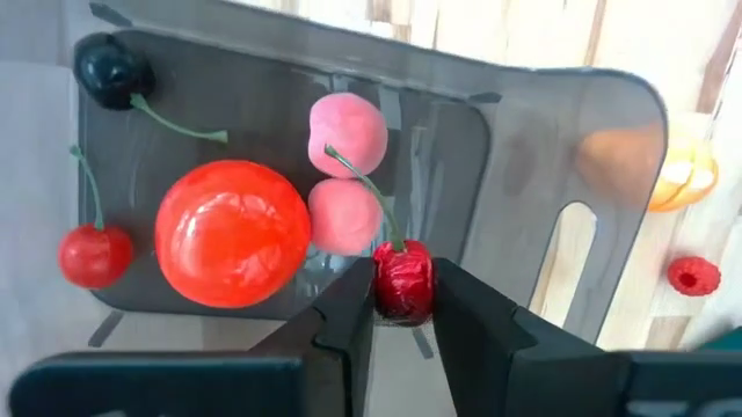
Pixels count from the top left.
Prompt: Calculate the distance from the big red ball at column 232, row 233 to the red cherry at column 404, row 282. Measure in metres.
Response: around 0.062 metres

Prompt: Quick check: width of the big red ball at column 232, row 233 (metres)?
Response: around 0.051 metres

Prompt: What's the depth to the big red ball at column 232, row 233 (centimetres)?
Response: around 12.2 centimetres

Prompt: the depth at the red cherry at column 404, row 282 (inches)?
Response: around 3.7 inches

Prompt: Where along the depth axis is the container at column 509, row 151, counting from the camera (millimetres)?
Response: around 187 millimetres

